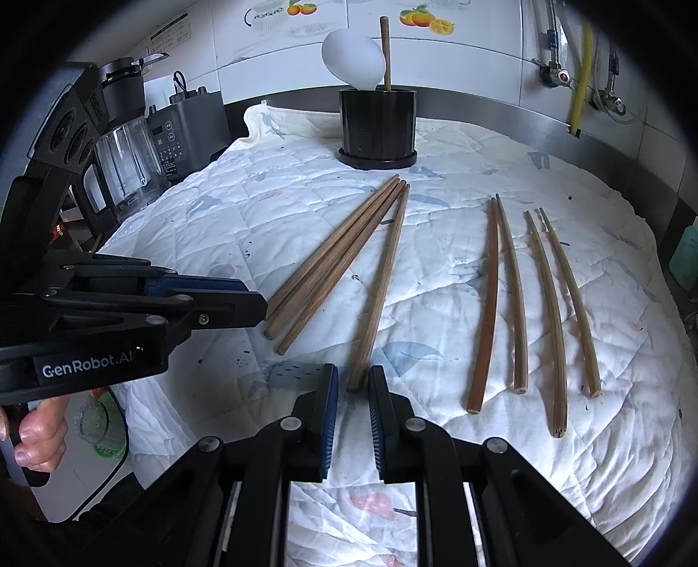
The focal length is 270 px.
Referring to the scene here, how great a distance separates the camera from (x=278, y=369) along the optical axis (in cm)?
13.4

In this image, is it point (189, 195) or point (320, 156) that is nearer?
point (189, 195)

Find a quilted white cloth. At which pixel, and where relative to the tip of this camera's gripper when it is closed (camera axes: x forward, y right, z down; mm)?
[436, 305], offset (28, 51, -34)

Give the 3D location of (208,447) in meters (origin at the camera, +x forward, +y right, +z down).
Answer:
(0.064, -0.043, 0.045)

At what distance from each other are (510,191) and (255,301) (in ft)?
1.091

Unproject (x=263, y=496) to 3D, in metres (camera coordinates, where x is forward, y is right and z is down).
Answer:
(0.050, -0.021, 0.048)

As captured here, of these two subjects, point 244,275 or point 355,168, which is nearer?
point 244,275

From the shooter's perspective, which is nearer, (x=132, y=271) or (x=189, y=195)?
(x=132, y=271)

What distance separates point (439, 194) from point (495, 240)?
97 millimetres

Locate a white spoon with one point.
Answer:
(353, 59)

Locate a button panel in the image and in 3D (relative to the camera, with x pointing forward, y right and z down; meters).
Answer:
[170,142], at (0.355, -0.343, -0.301)

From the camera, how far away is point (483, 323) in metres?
0.143

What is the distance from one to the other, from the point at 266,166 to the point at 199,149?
0.188m

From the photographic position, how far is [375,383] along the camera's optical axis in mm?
106

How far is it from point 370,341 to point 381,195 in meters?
0.176

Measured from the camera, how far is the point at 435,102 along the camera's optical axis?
374 mm

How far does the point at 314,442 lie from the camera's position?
0.076 meters

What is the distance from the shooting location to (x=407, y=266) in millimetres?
183

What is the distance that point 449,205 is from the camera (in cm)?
24.8

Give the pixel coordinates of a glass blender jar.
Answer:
[126, 161]

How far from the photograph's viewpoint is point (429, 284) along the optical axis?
0.170 metres

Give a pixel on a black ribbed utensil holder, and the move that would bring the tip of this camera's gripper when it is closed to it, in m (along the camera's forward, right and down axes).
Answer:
(378, 128), offset (0.158, 0.033, -0.255)
